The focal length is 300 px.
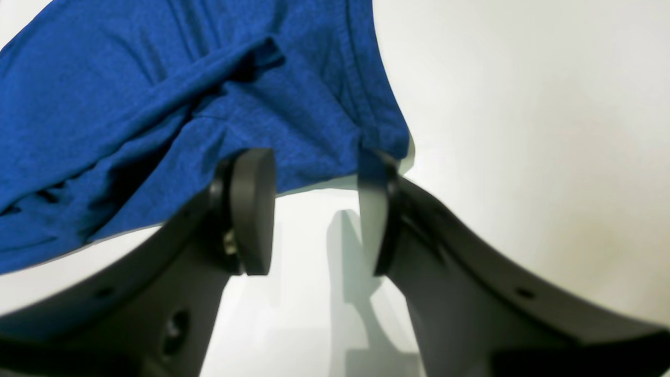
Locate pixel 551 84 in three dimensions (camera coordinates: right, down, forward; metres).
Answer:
(0.098, -0.047, 0.136)

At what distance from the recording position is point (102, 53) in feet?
0.93

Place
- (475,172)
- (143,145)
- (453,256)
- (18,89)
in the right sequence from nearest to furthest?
(453,256)
(475,172)
(143,145)
(18,89)

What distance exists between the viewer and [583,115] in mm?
130

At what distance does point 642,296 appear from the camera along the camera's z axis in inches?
4.51

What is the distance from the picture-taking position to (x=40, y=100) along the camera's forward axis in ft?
1.06

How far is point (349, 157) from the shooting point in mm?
161

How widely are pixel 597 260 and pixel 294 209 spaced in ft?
0.47

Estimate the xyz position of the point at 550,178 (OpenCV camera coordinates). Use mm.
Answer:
(94, -4, 132)

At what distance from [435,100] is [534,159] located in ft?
0.18

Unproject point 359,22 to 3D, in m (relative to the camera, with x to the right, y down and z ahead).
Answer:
(0.014, -0.097, 0.174)

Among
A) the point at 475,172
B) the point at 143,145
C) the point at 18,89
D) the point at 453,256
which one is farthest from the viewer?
the point at 18,89

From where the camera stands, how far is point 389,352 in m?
0.15

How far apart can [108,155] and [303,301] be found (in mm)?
197

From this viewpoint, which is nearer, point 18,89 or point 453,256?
point 453,256

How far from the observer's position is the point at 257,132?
18.4 cm

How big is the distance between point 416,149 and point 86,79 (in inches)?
12.89

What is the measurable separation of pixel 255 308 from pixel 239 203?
11.9cm

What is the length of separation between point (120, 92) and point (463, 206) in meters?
0.29

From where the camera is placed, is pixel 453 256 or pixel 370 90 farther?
pixel 370 90

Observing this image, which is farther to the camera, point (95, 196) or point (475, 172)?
point (95, 196)

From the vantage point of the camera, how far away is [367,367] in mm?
151

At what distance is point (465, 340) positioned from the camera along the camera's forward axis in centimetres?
6.1
